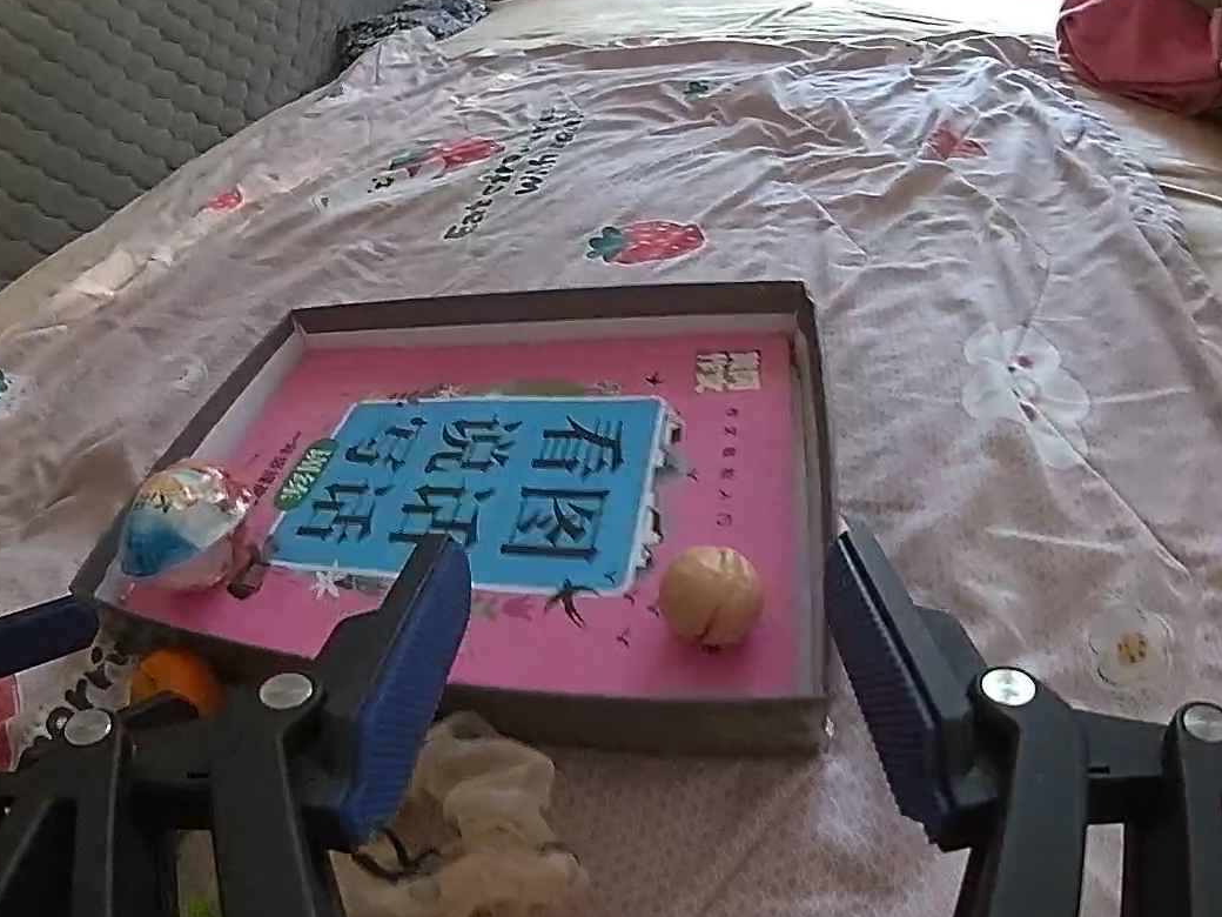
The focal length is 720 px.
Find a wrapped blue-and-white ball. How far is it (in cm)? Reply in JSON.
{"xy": [183, 523], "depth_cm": 23.8}
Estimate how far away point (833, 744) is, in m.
0.19
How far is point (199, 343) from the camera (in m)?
0.42
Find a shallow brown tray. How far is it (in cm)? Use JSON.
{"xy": [818, 409], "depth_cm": 28.2}
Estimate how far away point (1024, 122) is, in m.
0.57
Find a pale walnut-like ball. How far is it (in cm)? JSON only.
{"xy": [712, 591], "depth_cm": 20.8}
